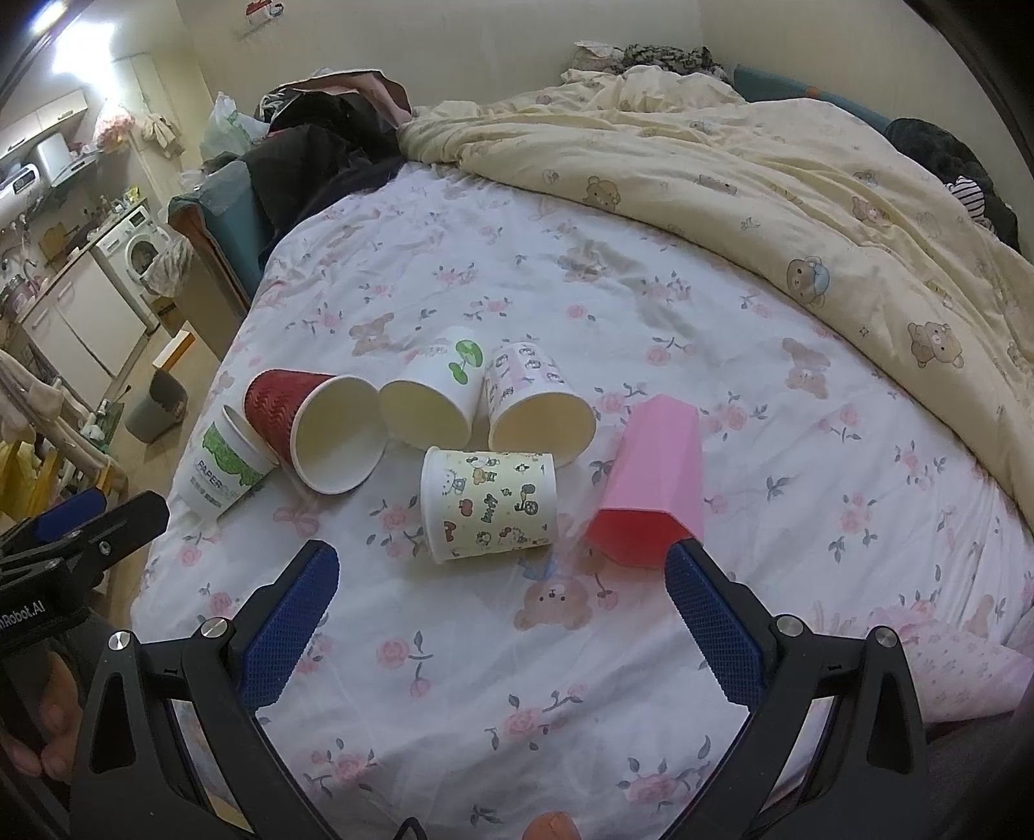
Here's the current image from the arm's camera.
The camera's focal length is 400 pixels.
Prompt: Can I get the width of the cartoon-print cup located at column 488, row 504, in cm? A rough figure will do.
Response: Best guess: 7 centimeters.

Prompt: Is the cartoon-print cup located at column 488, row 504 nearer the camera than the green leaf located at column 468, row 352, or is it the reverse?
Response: The cartoon-print cup is nearer.

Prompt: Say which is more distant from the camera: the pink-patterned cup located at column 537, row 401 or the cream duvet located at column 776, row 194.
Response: The cream duvet, it's more distant.

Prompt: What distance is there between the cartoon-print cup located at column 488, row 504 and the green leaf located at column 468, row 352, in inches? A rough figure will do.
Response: 5 inches

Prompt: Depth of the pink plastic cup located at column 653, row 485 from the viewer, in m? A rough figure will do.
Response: Somewhere near 0.19 meters.

